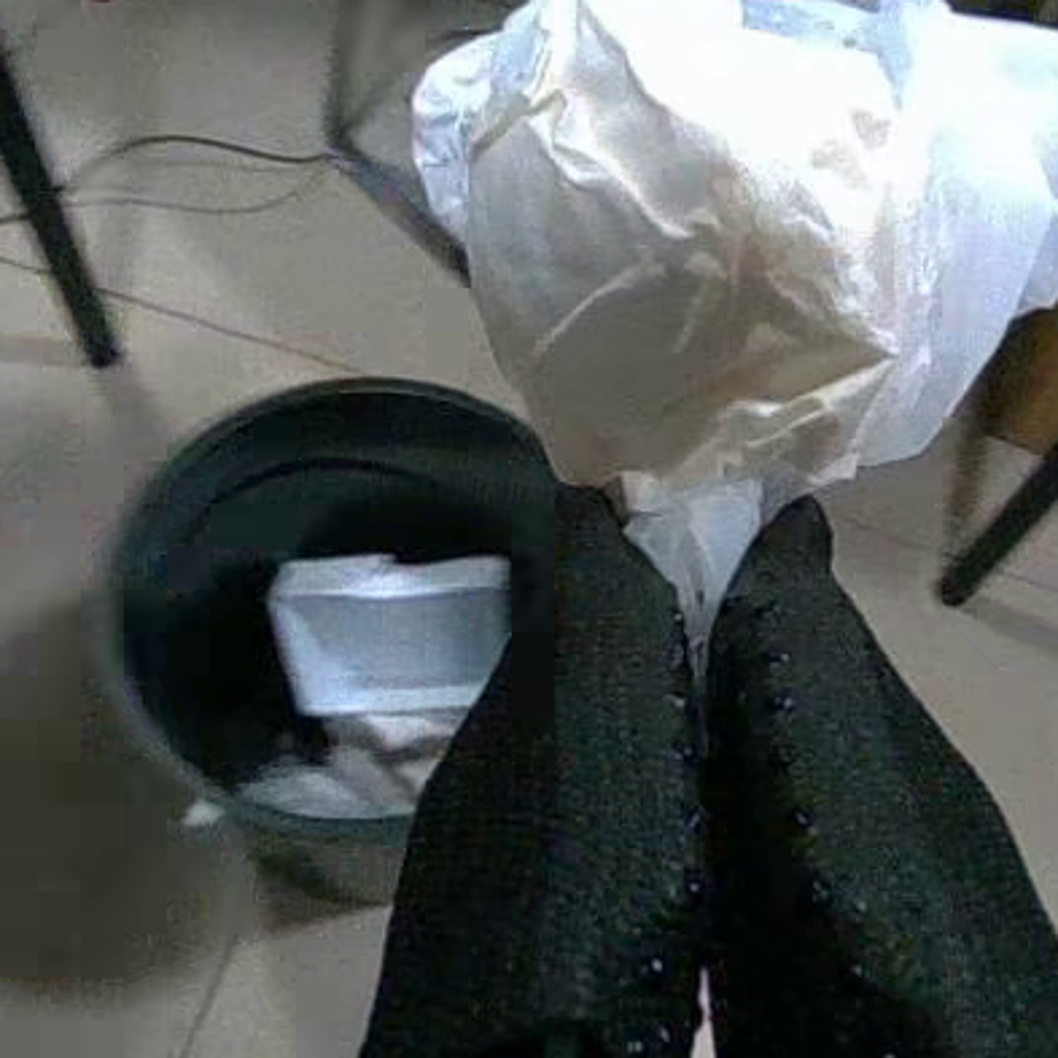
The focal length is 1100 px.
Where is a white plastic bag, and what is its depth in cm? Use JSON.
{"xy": [755, 224], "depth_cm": 7.7}
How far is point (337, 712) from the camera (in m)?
0.683
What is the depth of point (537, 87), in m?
0.080
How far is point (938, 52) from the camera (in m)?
0.087
